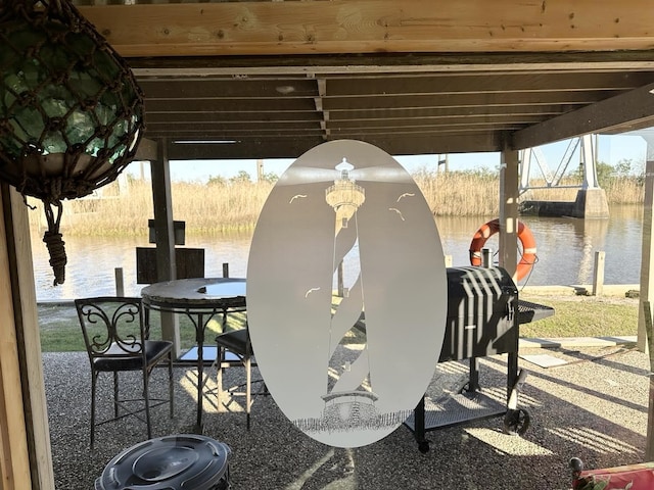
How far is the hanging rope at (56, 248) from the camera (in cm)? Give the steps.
Endpoints: (49, 202), (57, 286)
Actual size ≈ 16.5 cm
Apparent size = √((57 - 49)² + (286 - 202)²) = 84 px
Focal length ≈ 440 px
Depth = focal length · actual size / apparent size = 440 · 16.5 / 84 = 86.4 cm
